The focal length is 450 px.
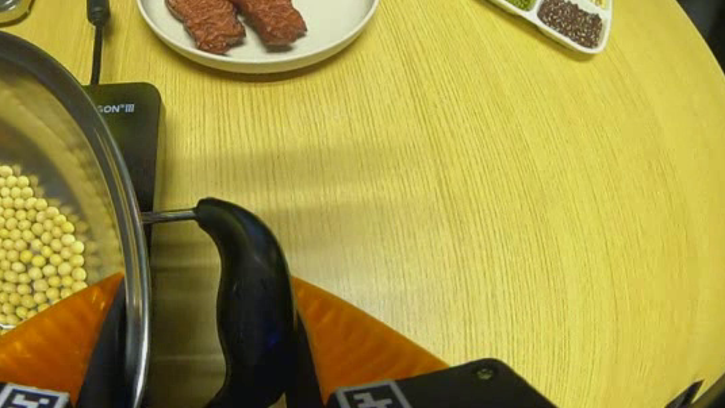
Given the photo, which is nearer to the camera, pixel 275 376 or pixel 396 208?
pixel 275 376

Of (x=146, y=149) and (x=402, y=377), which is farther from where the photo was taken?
(x=146, y=149)

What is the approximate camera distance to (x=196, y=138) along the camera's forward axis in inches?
10.86

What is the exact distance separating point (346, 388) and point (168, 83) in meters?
0.285

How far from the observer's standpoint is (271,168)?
0.917 ft

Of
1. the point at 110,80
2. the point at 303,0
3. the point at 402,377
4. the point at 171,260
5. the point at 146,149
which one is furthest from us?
the point at 303,0

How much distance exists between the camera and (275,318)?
0.115 meters

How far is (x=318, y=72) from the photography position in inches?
12.22

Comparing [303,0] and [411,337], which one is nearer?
[411,337]

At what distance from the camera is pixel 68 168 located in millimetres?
153

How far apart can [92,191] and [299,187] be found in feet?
0.487

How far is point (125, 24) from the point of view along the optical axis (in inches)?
11.48

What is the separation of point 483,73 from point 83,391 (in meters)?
0.345

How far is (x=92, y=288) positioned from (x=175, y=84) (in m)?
0.224

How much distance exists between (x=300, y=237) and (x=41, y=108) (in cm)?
17.2

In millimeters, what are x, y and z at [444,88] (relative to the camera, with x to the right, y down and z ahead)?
(67, -94, 323)

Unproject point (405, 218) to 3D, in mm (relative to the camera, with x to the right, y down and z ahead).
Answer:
(28, 11, 284)

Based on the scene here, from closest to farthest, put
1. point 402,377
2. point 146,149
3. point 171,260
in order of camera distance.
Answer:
point 402,377
point 146,149
point 171,260

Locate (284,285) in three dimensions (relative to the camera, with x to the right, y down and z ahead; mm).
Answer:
(-21, 27, 123)

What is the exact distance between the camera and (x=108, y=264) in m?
0.151

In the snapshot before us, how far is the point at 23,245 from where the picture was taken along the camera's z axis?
0.516 ft

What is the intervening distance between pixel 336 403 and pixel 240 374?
38 mm

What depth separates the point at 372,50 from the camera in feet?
1.068
